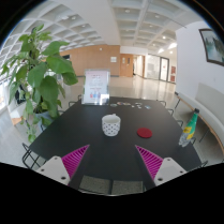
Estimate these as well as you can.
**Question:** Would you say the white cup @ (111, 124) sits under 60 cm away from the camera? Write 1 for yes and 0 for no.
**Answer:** 1

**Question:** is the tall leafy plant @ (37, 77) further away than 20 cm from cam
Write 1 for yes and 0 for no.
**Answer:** 1

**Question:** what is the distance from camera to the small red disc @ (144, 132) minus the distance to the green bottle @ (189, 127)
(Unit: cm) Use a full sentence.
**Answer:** The extra depth of the small red disc @ (144, 132) over the green bottle @ (189, 127) is 16.7 cm.

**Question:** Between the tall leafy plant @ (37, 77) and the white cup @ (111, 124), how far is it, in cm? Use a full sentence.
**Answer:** From the white cup @ (111, 124) to the tall leafy plant @ (37, 77) it is 48.7 cm.

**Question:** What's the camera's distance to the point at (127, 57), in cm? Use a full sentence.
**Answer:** In camera coordinates, the point at (127, 57) has a depth of 644.2 cm.

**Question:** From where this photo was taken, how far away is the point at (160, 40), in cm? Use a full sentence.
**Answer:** Measured from the camera, the point at (160, 40) is 389.1 cm away.

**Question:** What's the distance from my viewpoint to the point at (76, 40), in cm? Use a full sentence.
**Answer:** From where the picture was taken, the point at (76, 40) is about 449.4 cm away.

